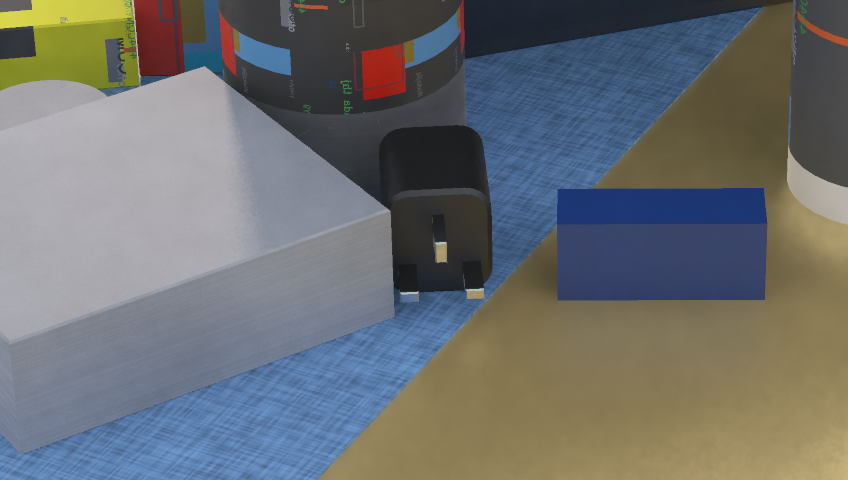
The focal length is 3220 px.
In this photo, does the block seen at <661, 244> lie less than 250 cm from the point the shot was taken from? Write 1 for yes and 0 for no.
1
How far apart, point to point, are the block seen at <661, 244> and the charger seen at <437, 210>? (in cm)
7.6 cm
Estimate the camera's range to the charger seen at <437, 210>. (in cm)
108.5 cm
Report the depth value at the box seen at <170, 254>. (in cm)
104.6 cm
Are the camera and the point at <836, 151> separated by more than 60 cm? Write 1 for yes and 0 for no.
1
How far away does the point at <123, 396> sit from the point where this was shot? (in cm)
103.9 cm
